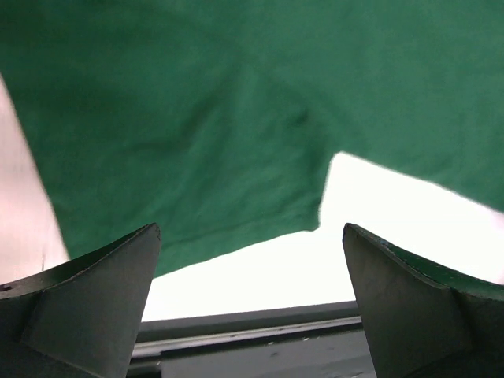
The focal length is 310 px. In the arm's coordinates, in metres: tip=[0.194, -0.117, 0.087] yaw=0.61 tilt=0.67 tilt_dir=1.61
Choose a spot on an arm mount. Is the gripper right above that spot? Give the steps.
Arm mount: pixel (252, 335)
Going straight down, the gripper lands at: (208, 184)
Gap right in the image ≈ 0.033 m
Gap up in the image ≈ -0.148 m
Image right, in the arm's axes = (cos(yaw), sin(yaw)) = (cos(0.61), sin(0.61)) = (0.820, 0.573)
Image up, in the arm's axes = (-sin(yaw), cos(yaw)) = (-0.573, 0.820)
Move = gap right × image right + gap up × image up = 0.033 × (0.820, 0.573) + (-0.148) × (-0.573, 0.820) = (0.112, -0.102) m
Goal = tip + move = (0.194, -0.117) + (0.112, -0.102) = (0.306, -0.219) m
Distance to move = √(0.112² + (-0.102)²) = 0.151 m
Lined up (within 0.02 m)? 0.151 ≥ 0.02, so no
